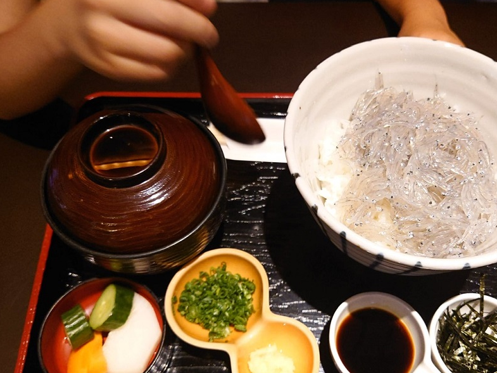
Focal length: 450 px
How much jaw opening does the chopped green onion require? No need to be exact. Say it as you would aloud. Fifty-four millimetres.
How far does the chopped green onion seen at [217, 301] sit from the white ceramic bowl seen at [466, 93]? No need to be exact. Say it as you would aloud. Two hundred twenty millimetres.
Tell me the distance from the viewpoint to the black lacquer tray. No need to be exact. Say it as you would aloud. Three hundred nineteen millimetres.
